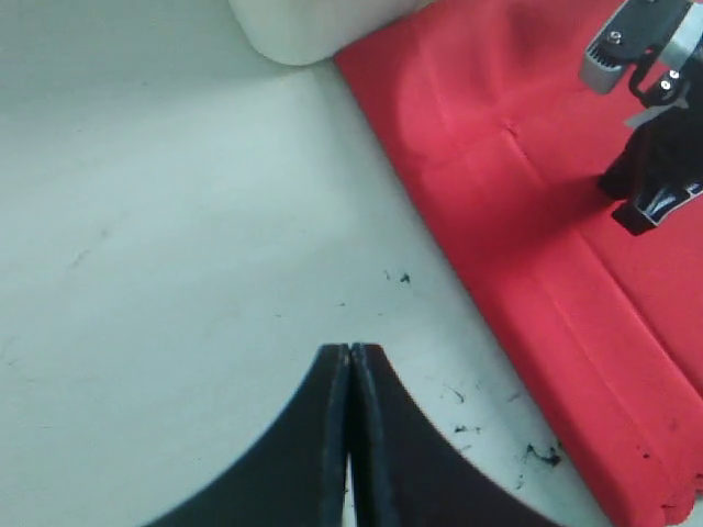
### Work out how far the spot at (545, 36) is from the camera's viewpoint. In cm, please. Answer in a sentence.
The spot at (545, 36) has a depth from the camera of 47.2 centimeters.

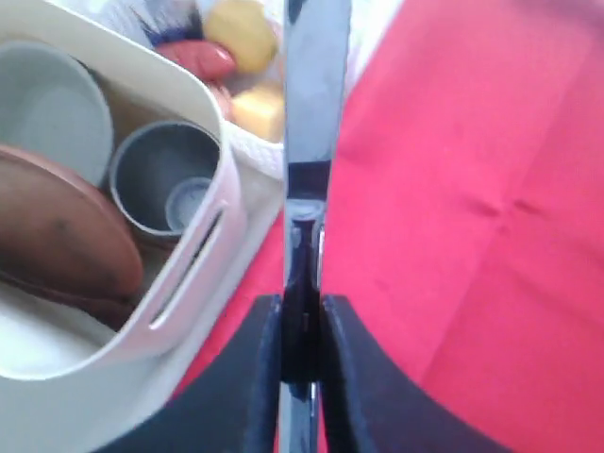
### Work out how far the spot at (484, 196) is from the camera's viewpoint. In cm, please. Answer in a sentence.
The spot at (484, 196) has a depth from the camera of 37.5 centimeters.

